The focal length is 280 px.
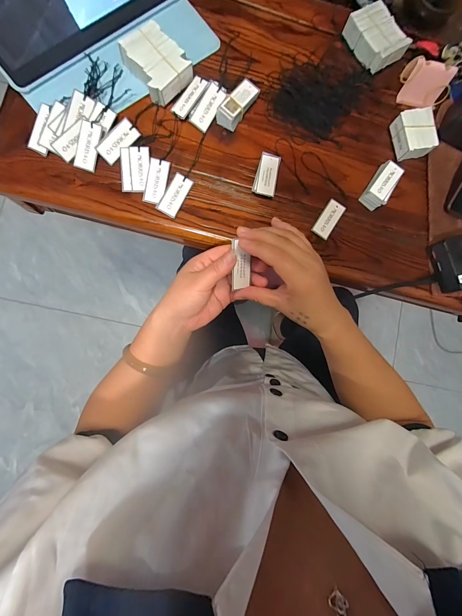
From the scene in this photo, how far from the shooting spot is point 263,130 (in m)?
0.39

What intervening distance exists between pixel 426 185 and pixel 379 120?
0.391ft

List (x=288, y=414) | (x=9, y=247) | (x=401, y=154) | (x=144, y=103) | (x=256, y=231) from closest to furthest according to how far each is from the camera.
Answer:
(x=288, y=414) → (x=256, y=231) → (x=144, y=103) → (x=401, y=154) → (x=9, y=247)

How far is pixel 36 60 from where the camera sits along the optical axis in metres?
0.35

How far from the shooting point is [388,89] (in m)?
0.42

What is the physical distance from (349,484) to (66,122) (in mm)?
484

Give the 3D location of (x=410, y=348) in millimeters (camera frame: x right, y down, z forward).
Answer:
(725, 163, 1130)

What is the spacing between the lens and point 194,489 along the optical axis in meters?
0.20

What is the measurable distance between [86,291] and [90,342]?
0.19 metres

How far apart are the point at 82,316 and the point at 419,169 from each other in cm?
104.3

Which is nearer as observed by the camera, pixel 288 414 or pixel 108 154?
pixel 288 414

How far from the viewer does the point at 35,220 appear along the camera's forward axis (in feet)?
3.46

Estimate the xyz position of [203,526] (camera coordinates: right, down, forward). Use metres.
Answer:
(-0.018, 0.141, 0.182)

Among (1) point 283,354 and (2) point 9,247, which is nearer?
(1) point 283,354

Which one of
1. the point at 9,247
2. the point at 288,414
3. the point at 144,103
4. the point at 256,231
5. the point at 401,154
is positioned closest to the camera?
the point at 288,414

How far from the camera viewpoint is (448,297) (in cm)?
39.5

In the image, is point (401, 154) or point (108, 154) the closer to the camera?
point (108, 154)

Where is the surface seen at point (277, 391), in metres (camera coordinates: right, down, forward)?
(0.048, 0.085, 0.285)

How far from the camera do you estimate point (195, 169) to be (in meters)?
0.38

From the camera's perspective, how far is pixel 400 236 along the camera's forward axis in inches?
15.89

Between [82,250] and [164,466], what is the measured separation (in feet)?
3.40

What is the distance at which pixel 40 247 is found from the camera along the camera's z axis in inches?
41.31

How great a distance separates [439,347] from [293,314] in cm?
114.5
